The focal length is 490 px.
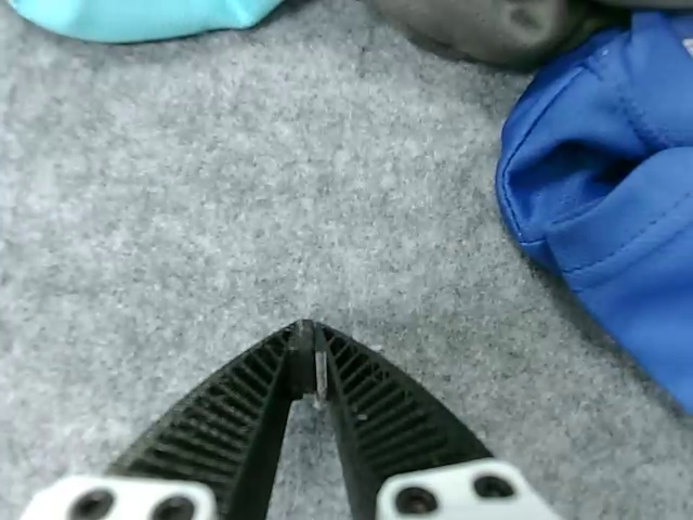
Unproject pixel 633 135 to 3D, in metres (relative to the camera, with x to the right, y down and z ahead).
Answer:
(0.069, -0.027, 0.114)

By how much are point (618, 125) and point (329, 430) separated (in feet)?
0.34

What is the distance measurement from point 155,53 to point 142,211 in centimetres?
4.5

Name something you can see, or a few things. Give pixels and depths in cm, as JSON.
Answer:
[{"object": "blue shirt", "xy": [605, 206], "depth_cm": 11.0}]

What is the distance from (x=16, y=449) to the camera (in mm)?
133

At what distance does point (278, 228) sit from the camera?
0.14 metres

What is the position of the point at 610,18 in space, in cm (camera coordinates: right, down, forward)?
(6.8, -5.8, 12.1)

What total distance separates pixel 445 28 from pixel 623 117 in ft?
0.16

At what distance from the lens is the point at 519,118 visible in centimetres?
12.5

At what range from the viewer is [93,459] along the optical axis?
0.434ft

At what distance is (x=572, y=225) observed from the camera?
0.12 meters

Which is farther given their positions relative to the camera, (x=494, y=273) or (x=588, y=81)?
(x=494, y=273)

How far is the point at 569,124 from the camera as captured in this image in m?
0.12

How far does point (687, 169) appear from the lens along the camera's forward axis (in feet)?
0.34

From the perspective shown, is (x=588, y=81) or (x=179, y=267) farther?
(x=179, y=267)

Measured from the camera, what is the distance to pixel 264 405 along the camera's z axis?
9.7 centimetres

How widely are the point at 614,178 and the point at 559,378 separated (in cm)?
5.6
